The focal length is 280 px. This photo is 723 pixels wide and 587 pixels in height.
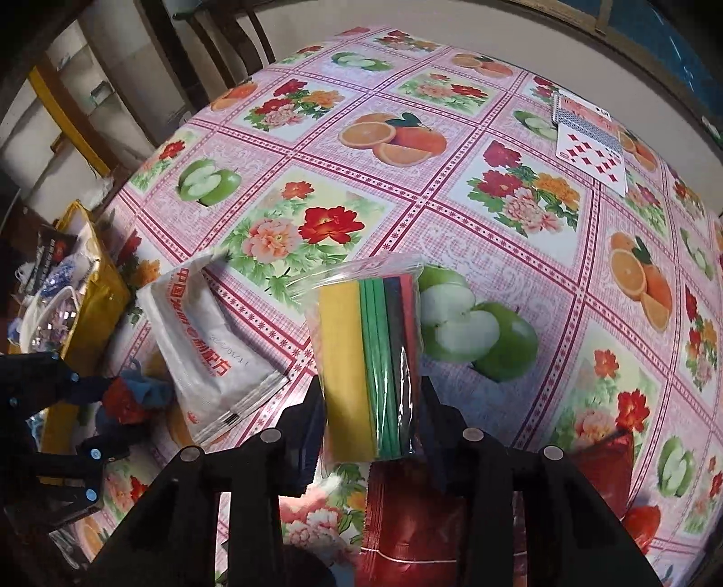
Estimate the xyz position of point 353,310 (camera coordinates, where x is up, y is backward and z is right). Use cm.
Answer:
(0.0, -11.4, -0.6)

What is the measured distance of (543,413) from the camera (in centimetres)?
11.8

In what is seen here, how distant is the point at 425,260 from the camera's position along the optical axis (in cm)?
15.3

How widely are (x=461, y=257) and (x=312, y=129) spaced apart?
17.4 cm

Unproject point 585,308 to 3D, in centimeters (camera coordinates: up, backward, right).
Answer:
(0.2, -13.4, 13.4)

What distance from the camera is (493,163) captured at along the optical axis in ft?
0.582

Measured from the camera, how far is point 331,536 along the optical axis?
108 millimetres

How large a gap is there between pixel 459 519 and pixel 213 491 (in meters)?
0.097

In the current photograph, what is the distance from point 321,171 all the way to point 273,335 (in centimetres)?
12.5

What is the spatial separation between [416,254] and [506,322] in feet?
0.205

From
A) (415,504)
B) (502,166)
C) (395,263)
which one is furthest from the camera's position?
(502,166)

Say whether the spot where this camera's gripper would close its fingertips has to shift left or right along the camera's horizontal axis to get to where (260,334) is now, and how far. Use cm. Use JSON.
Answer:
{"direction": "left", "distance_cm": 6.2}

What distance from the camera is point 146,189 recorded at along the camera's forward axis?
0.662 ft

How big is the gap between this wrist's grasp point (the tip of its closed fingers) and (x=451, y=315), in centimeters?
5.6

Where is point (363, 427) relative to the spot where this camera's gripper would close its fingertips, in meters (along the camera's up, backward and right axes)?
(-0.009, 0.026, -0.003)

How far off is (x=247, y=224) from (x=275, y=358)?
3.93 inches

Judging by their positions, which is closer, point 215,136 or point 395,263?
point 395,263

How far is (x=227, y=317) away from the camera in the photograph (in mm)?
154

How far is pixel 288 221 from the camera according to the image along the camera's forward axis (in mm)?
173

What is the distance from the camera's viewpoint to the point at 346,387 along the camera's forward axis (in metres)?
0.108

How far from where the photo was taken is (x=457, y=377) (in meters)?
0.131

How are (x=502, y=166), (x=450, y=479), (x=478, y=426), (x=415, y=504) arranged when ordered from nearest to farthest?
(x=450, y=479)
(x=415, y=504)
(x=478, y=426)
(x=502, y=166)

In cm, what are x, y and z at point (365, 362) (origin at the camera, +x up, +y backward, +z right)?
(-2.0, -10.9, -0.1)

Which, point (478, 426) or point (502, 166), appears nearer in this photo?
point (478, 426)

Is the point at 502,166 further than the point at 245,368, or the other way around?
the point at 502,166

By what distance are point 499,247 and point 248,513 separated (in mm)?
173

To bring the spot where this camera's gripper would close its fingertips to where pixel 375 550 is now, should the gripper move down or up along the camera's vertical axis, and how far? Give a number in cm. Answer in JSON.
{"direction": "down", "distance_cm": 6.8}
